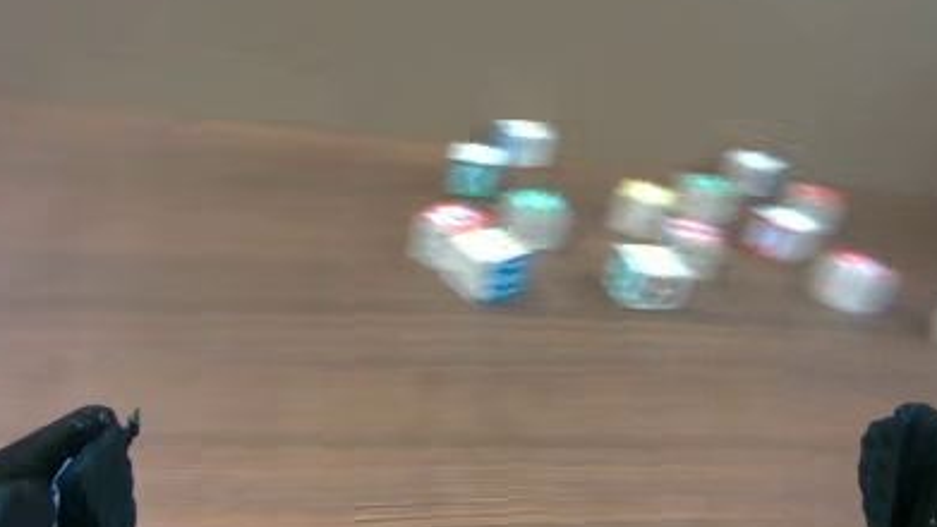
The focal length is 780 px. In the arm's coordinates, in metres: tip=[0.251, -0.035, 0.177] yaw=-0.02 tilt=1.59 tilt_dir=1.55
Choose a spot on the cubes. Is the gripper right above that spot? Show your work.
Cubes: at (653, 274)
Going straight down, the gripper lands: below the image
Offset right in the image ≈ 0.126 m
Offset up in the image ≈ 0.331 m
Image right, in the arm's axes = (cos(yaw), sin(yaw)) = (cos(-0.02), sin(-0.02)) = (1.000, -0.020)
Image up, in the arm's axes = (-sin(yaw), cos(yaw)) = (0.020, 1.000)
Move = offset right · image right + offset up · image up = 0.126 · (1.000, -0.020) + 0.331 · (0.020, 1.000) = (0.133, 0.328) m
Goal = tip + move = (0.251, -0.035) + (0.133, 0.328) = (0.384, 0.293) m
Distance to move = √(0.133² + 0.328²) = 0.354 m
Lined up (within 0.02 m)? 0.354 ≥ 0.02, so no
